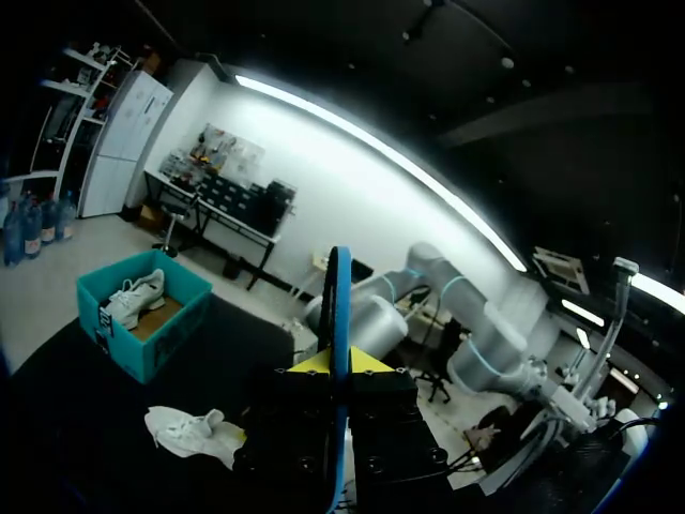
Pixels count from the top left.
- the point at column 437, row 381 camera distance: 258 cm.
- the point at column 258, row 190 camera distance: 261 cm.
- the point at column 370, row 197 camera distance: 312 cm.
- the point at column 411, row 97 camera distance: 232 cm.
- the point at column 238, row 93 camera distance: 252 cm.
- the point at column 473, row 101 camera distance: 166 cm.
